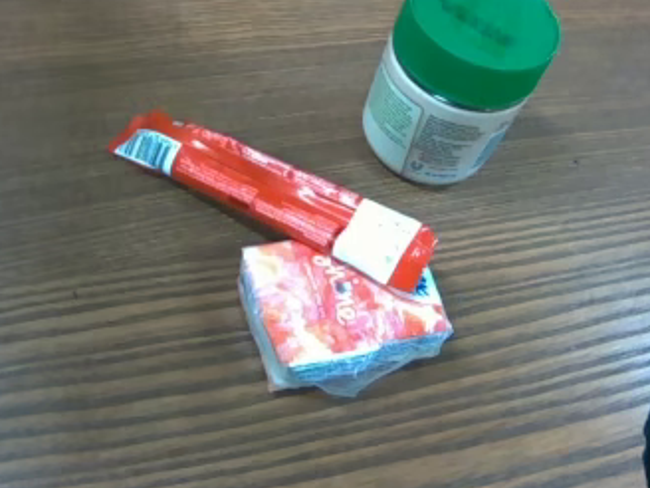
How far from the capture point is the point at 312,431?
24.9 centimetres

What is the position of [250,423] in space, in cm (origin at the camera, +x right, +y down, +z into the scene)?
(-2.8, 6.7, 24.6)

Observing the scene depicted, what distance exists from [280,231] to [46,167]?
0.364 ft

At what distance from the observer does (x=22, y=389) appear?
236mm

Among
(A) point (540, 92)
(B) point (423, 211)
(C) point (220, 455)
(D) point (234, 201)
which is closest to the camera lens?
(C) point (220, 455)

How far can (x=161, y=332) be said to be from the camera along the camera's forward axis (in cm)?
25.6

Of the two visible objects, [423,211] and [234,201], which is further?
[423,211]

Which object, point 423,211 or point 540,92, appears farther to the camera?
point 540,92

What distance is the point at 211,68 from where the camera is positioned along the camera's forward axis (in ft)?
1.074

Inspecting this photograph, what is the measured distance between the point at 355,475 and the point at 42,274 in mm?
145

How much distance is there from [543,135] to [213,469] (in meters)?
0.239

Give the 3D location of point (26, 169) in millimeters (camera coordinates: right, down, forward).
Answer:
(-131, -33, 279)

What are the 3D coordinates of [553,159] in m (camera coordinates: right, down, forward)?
(0.121, -0.045, 0.340)

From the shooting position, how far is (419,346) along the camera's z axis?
0.249 m

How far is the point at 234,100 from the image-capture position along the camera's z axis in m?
0.320

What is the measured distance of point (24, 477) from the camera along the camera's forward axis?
0.223 metres

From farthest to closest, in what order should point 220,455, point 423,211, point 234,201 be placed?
1. point 423,211
2. point 234,201
3. point 220,455

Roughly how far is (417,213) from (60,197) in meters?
0.162

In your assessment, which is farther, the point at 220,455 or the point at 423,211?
the point at 423,211

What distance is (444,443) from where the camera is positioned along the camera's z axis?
0.256 meters

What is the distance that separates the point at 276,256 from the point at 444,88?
95mm

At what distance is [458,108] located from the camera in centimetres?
26.2

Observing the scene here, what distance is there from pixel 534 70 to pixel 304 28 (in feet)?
0.492
